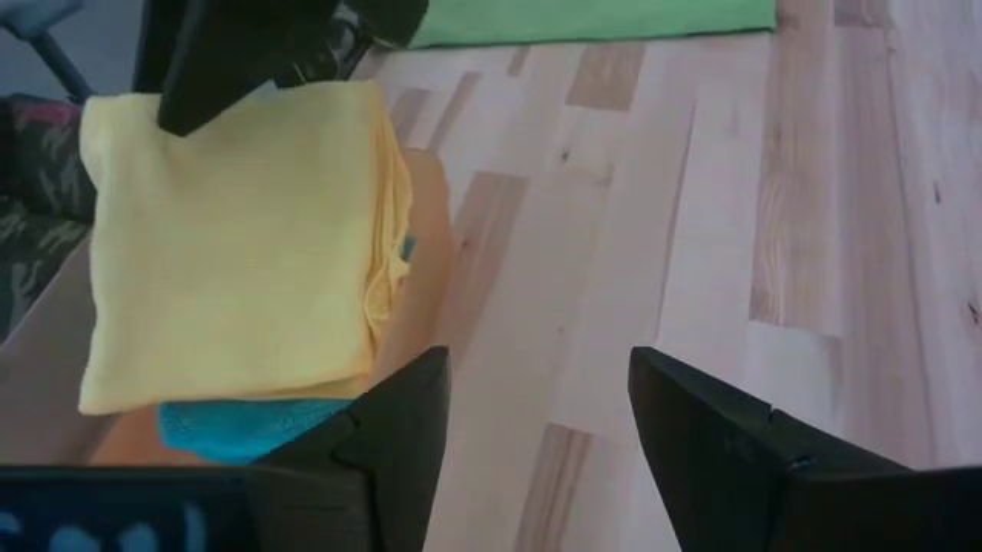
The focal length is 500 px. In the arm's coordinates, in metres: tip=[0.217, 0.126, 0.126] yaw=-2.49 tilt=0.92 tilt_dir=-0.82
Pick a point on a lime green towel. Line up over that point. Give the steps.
Lime green towel: pixel (465, 22)
Going straight down, the gripper lands at: (554, 483)
Offset right in the image ~ -0.053 m
Offset up in the image ~ 0.376 m
Image right, in the arm's axes = (cos(yaw), sin(yaw)) = (cos(-2.49), sin(-2.49)) = (-0.795, -0.606)
Image up, in the arm's axes = (-sin(yaw), cos(yaw)) = (0.606, -0.795)
Move = offset right * image right + offset up * image up = -0.053 * (-0.795, -0.606) + 0.376 * (0.606, -0.795) = (0.270, -0.267) m
Goal = tip + move = (0.217, 0.126) + (0.270, -0.267) = (0.487, -0.141) m
Distance to move = sqrt(0.270**2 + (-0.267)**2) = 0.380 m
Already lined up (within 0.02 m)? 0.380 >= 0.02, so no
